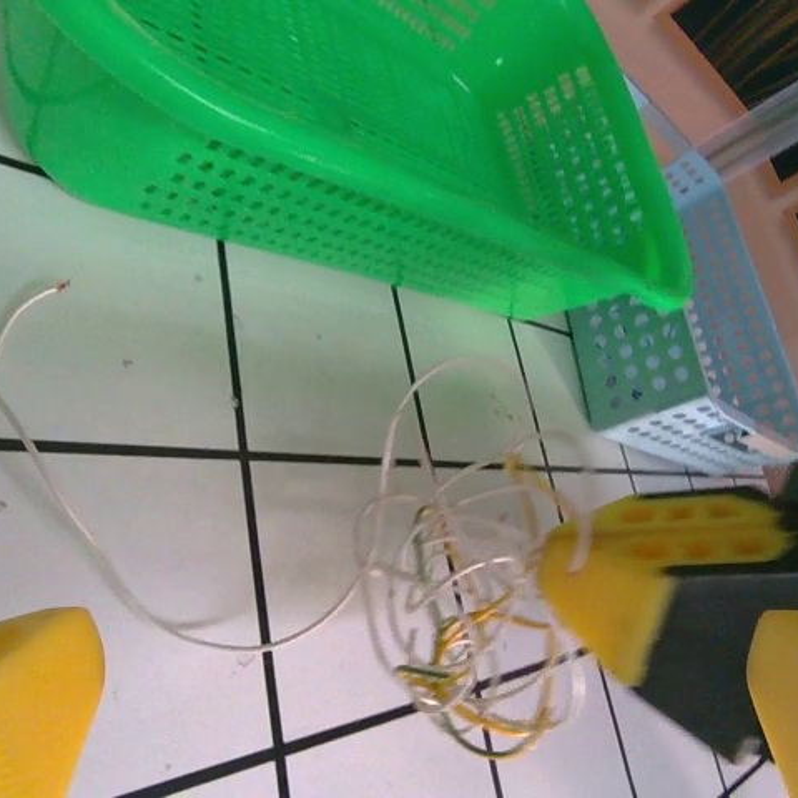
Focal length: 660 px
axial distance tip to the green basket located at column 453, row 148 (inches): 15.5
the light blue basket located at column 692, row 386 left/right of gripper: right
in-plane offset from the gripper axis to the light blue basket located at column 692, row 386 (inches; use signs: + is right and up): 6.3, -3.5
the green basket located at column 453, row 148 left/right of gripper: right
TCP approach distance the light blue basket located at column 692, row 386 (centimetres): 28.0
